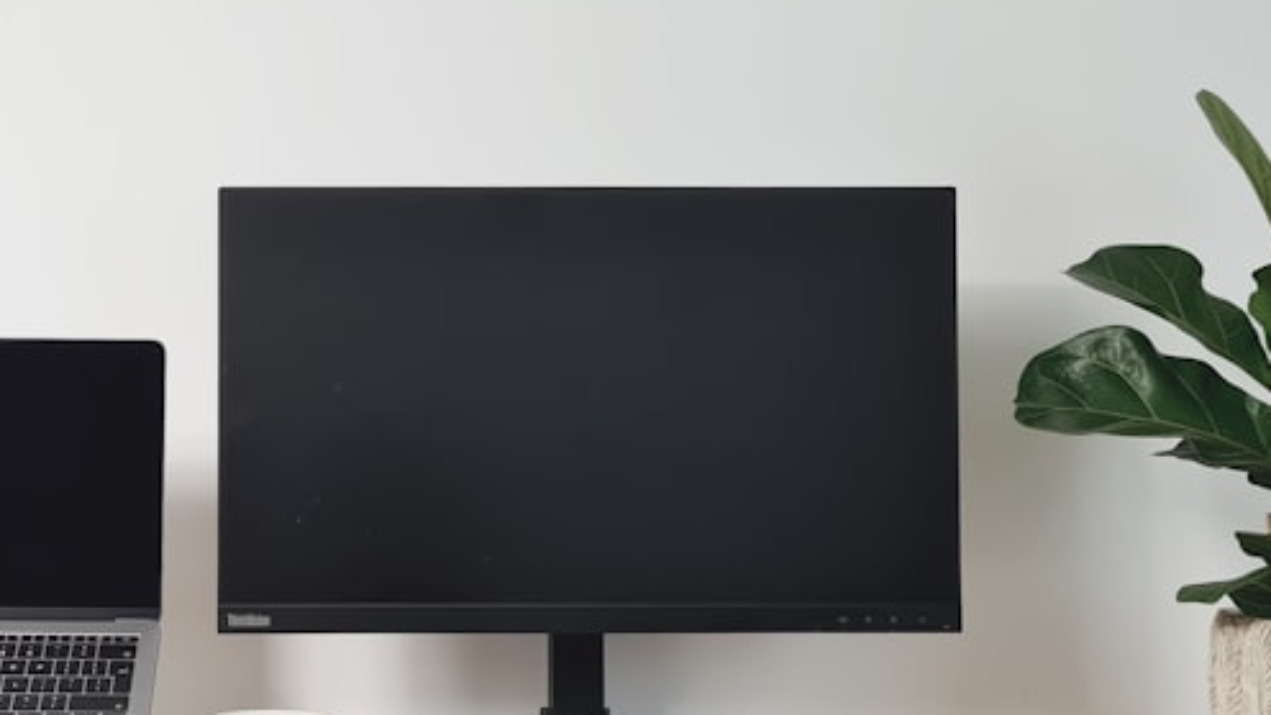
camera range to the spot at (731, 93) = 5.0 ft
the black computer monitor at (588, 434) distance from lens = 4.6 ft
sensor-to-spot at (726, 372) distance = 4.6 ft
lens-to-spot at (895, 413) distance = 4.6 ft
